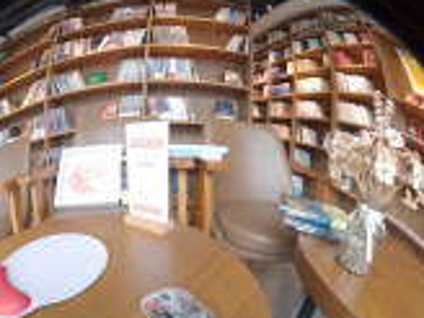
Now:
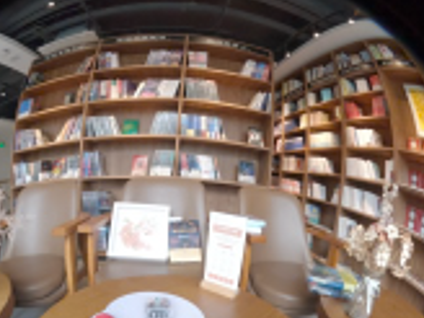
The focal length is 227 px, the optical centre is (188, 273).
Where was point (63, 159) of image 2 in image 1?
[29, 121]
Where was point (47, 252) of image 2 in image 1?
[4, 213]
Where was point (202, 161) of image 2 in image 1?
[174, 103]
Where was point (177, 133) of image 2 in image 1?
[144, 77]
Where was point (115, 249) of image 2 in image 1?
[63, 198]
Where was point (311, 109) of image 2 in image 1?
[298, 57]
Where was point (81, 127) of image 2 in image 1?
[45, 88]
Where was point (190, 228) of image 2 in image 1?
hidden
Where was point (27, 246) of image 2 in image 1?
out of view
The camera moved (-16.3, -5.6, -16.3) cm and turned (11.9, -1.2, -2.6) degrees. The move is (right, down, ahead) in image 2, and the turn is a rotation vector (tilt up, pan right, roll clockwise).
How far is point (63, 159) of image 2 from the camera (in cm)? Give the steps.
Match in image 1: (29, 121)
Lens distortion: too large to triangulate
Depth ≈ 176.8 cm
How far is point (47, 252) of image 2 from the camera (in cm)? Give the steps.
Match in image 1: (4, 213)
Lens distortion: too large to triangulate
Depth ≈ 110.2 cm
